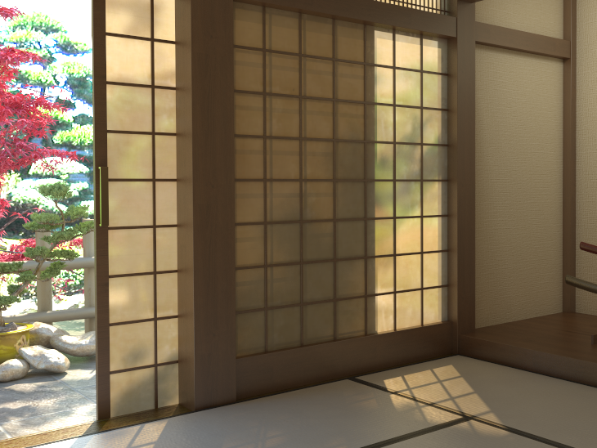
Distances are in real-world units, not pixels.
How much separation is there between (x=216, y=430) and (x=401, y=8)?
9.34ft

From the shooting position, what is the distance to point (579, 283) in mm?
4938

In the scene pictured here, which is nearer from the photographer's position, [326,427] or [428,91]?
[326,427]

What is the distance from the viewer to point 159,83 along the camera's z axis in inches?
155

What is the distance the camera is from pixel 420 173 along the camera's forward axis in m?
4.94

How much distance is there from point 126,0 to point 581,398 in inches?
129

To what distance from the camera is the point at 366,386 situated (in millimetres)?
4298

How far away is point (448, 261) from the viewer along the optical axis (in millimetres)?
5125

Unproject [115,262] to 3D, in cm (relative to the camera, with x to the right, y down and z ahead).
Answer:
(-95, 20, 384)

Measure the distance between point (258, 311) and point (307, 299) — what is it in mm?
350

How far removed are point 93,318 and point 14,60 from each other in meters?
2.34

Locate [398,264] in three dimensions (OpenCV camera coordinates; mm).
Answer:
(674, 272, 4856)

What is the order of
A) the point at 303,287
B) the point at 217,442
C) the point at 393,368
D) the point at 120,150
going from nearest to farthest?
the point at 217,442 → the point at 120,150 → the point at 303,287 → the point at 393,368

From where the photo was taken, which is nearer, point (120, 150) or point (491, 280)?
point (120, 150)

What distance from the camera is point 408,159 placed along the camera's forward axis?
487 centimetres

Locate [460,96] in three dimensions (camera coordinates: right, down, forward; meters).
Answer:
(1.13, -0.89, 5.01)

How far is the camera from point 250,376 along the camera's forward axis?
416cm

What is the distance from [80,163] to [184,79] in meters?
6.40

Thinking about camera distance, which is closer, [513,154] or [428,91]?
[428,91]

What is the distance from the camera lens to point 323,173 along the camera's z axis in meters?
4.46

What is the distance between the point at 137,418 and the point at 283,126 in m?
1.80

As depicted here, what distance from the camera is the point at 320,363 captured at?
444 cm

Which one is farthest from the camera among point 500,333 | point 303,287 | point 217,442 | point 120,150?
point 500,333
